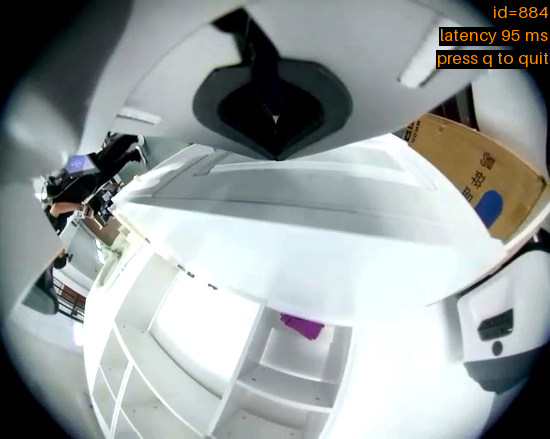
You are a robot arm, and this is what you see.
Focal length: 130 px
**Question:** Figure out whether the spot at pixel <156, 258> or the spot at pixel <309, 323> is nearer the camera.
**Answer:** the spot at pixel <309, 323>

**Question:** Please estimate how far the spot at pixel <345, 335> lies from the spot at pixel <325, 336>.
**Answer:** 17.0 cm

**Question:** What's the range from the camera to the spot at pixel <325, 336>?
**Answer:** 40.4 cm

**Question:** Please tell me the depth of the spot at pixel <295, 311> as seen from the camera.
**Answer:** 31.7 cm

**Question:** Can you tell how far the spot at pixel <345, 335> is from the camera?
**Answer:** 28.8 cm

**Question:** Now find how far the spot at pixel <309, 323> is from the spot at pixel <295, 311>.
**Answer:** 13.9 cm

